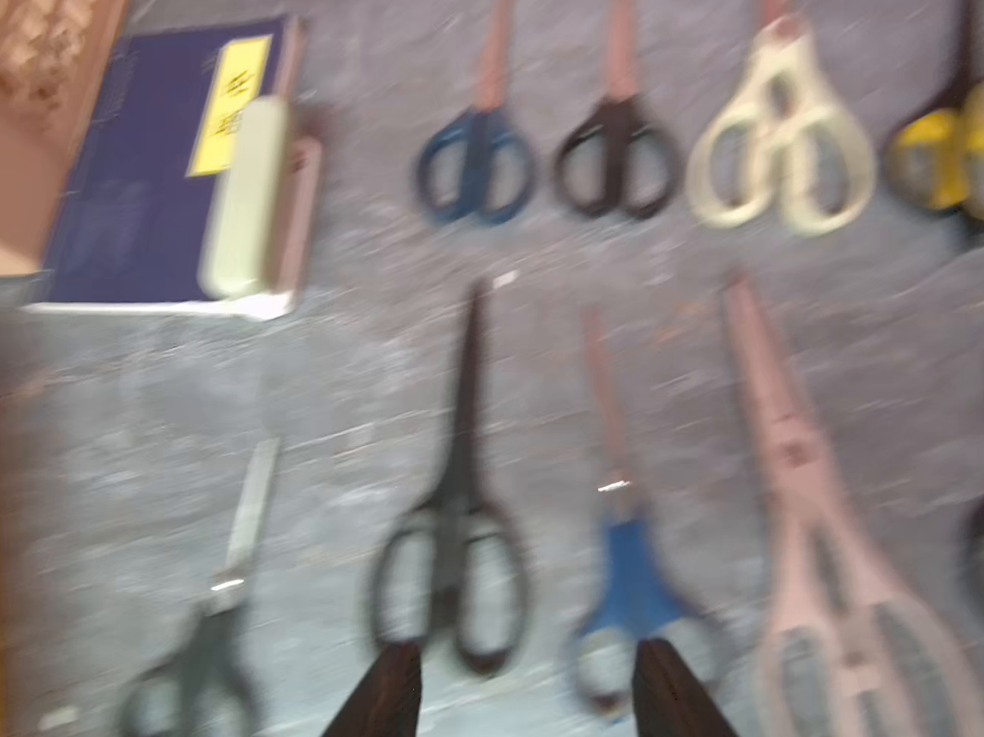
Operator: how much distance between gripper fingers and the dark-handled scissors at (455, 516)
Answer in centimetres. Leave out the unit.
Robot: 14.6
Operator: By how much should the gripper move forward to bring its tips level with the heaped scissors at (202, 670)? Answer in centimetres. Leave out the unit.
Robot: 9.3
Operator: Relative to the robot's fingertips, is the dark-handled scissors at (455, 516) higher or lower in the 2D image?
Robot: higher
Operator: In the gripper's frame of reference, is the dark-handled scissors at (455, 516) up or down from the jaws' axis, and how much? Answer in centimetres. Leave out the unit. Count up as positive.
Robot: -6.9
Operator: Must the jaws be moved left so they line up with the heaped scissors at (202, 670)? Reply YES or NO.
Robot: YES
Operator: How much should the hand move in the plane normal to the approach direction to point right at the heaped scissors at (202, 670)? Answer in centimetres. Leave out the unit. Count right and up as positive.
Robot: [-14.8, -12.7]
